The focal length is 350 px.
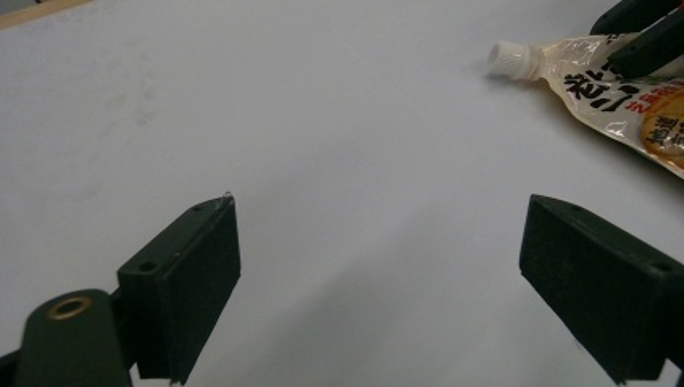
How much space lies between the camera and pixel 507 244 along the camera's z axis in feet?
0.493

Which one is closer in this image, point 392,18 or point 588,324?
point 588,324

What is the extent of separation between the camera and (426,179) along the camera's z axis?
17.3cm

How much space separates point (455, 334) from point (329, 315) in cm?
4.8

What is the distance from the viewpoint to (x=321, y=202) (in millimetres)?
169

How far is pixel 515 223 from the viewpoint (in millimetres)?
156

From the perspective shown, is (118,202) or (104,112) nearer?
(118,202)

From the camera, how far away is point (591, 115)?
0.183 m

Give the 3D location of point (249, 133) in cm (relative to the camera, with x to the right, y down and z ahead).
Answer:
(-5.3, -3.5, 19.9)

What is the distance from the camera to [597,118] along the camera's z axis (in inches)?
7.12

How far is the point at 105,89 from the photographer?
231 millimetres

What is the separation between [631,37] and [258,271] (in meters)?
0.248

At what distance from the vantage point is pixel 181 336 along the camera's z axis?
0.224ft

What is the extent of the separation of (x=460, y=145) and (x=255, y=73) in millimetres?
140

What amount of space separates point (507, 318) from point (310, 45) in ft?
0.684

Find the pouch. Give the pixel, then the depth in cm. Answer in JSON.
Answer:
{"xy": [613, 97], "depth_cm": 18.7}

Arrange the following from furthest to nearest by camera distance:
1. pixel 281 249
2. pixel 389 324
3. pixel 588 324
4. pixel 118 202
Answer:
1. pixel 118 202
2. pixel 281 249
3. pixel 389 324
4. pixel 588 324

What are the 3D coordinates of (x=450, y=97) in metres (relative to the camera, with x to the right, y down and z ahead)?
(0.064, -0.057, 0.207)
